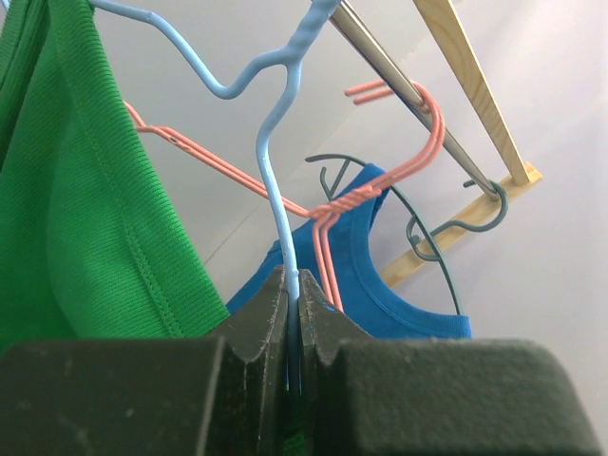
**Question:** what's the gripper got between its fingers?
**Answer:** a light blue hanger

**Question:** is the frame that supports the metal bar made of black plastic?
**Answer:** no, it's light-coloured wood

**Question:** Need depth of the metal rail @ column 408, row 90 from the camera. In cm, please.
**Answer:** 20.6

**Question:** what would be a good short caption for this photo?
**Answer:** colorful hangers and clothes by a rack

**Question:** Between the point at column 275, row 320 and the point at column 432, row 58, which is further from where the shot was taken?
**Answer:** point at column 432, row 58

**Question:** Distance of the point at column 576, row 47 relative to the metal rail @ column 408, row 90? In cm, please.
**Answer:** 45.0

